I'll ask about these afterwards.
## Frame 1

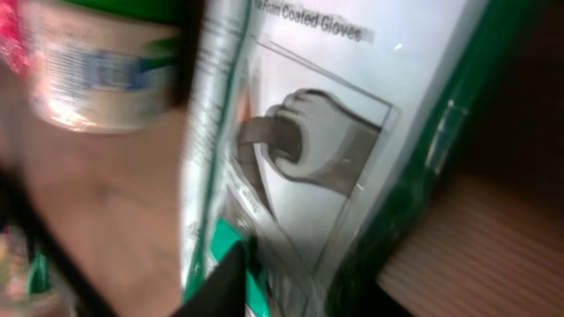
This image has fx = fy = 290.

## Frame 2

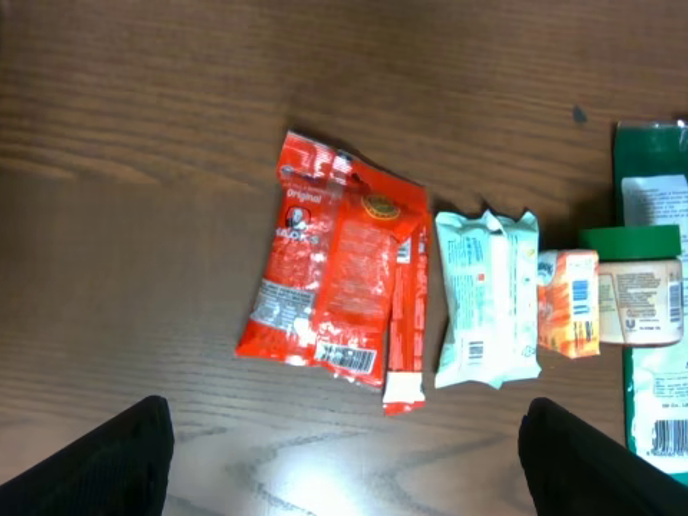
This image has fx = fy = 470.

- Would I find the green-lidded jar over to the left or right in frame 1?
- left
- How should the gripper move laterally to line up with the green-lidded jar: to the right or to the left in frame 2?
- right
